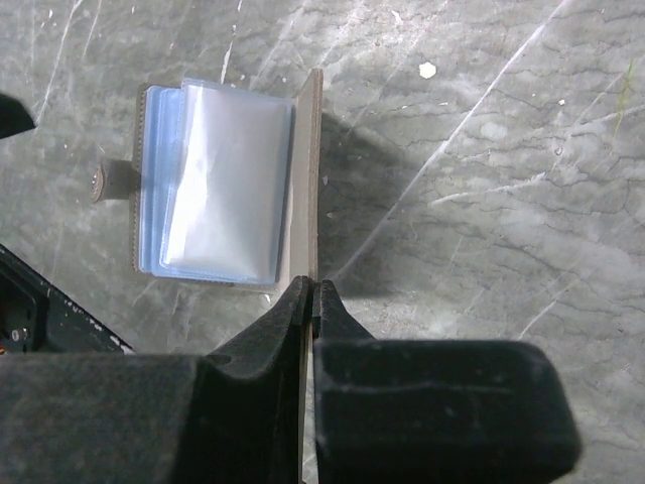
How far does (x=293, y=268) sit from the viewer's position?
0.590 ft

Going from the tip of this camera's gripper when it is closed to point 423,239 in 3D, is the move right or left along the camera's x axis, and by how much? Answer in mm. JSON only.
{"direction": "right", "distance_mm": 45}

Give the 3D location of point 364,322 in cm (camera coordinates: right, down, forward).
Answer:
(1.7, 4.1, 19.6)

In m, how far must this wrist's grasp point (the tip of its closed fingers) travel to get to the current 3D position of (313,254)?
0.012

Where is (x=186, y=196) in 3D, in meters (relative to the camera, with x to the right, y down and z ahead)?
(-0.068, -0.020, 0.188)

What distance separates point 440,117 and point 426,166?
0.022m

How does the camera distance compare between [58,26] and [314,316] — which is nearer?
[314,316]

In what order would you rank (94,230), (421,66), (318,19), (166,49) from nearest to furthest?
1. (421,66)
2. (318,19)
3. (166,49)
4. (94,230)

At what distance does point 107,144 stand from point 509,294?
279 mm

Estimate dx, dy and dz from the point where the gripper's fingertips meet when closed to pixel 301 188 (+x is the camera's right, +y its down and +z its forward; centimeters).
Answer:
(-0.8, -3.7, 1.0)

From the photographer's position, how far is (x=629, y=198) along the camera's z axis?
0.463 ft

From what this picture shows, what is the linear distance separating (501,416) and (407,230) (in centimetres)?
15.4

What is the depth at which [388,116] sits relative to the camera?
7.16 inches

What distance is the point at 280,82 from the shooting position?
0.209 meters

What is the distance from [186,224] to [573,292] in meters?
0.170

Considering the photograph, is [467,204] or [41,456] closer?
[41,456]

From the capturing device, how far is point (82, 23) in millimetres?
288

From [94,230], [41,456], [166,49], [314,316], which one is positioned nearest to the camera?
[41,456]

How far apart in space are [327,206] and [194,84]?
8.3 cm

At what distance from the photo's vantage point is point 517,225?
6.27 inches

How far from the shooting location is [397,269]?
185 mm

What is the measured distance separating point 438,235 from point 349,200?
47mm

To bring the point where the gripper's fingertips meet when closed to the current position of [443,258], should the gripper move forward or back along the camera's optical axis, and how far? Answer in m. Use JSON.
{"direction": "forward", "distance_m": 0.025}

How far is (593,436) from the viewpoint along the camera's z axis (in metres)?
0.152

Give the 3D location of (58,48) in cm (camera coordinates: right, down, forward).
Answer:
(-21.0, -14.8, 30.4)

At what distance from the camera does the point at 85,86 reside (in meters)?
0.291

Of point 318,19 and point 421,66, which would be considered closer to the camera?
point 421,66
